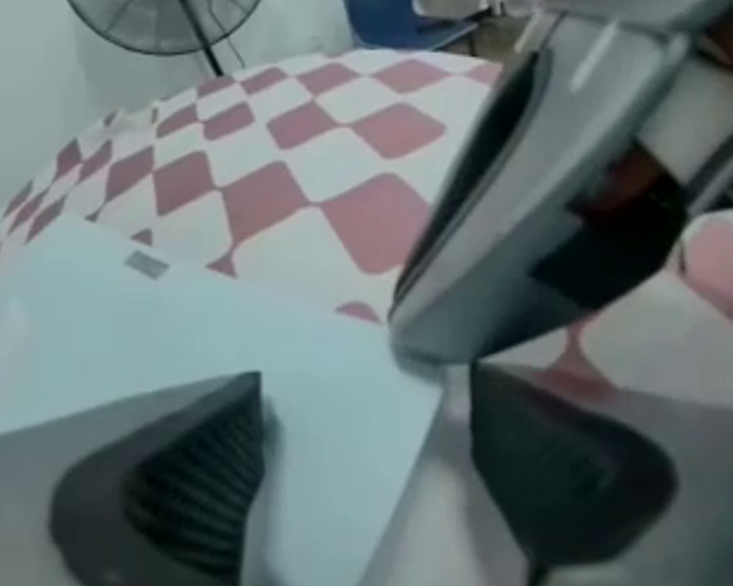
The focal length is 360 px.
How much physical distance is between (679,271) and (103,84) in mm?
1715

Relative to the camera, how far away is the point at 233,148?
335 millimetres

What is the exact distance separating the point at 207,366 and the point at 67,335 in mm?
76

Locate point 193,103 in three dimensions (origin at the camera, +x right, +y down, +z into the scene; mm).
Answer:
(-259, -269, 443)

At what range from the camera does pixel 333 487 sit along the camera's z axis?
104 mm

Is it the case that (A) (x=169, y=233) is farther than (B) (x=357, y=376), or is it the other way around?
(A) (x=169, y=233)

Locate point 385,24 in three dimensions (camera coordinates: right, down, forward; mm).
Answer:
(85, -1077, 1187)

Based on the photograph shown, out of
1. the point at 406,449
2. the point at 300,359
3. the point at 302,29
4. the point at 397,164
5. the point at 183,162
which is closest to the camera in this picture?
the point at 406,449

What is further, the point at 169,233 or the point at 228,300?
the point at 169,233

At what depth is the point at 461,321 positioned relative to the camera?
111 mm

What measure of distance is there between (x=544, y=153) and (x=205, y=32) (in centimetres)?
148.0

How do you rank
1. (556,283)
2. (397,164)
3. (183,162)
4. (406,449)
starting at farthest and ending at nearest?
(183,162) > (397,164) > (406,449) > (556,283)

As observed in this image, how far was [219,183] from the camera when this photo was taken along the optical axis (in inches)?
11.97

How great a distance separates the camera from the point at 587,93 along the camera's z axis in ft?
0.202

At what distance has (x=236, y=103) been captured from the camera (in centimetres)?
40.1

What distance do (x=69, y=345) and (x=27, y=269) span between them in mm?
105

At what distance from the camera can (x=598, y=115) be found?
59 millimetres

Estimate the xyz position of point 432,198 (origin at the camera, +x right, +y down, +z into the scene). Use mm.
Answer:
(46, -63, 234)

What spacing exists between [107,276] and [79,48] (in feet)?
4.911

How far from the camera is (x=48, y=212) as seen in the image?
369mm

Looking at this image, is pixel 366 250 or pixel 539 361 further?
pixel 366 250

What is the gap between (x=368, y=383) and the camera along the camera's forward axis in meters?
0.127

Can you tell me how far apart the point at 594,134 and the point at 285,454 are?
0.119 m
